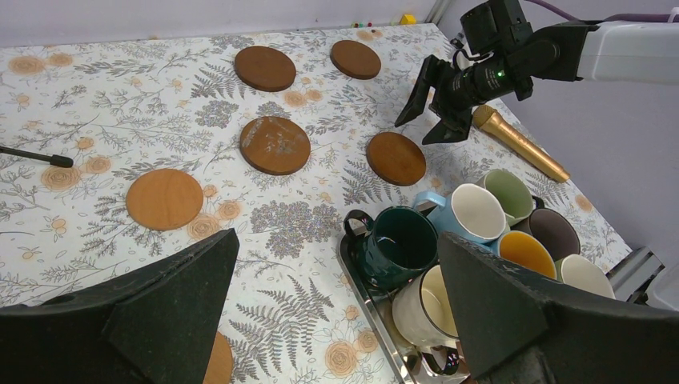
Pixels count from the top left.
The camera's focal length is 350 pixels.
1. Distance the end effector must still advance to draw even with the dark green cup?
0.181 meters.
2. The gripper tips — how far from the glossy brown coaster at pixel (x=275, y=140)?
0.415 meters.
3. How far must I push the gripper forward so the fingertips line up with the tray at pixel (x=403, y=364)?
0.031 meters.
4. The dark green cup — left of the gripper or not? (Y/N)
N.
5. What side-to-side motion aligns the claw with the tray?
0.080 meters to the right.
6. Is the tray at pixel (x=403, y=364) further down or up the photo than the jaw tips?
Down.
